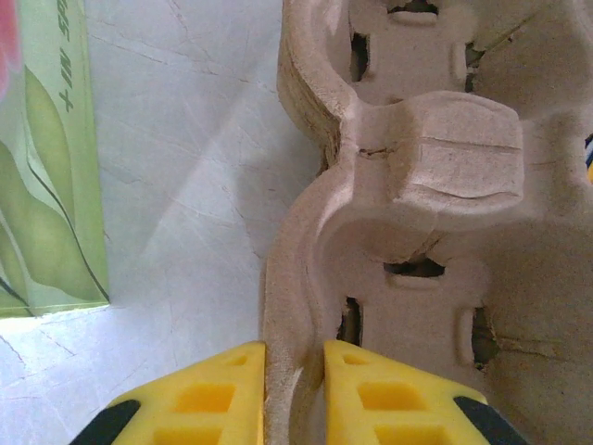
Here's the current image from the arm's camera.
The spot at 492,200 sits 101 mm from the camera.
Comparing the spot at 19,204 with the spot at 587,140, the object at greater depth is the spot at 587,140.
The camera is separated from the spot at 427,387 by 66 mm.
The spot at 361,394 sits 69 mm from the camera.
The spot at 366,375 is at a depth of 71 mm.
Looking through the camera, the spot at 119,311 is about 145 mm away.
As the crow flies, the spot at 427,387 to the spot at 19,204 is 97 mm.
